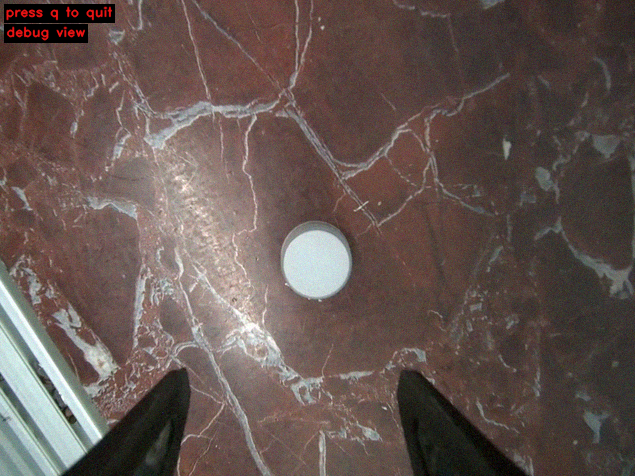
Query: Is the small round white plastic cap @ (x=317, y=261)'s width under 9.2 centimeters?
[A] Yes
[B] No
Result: [A] Yes
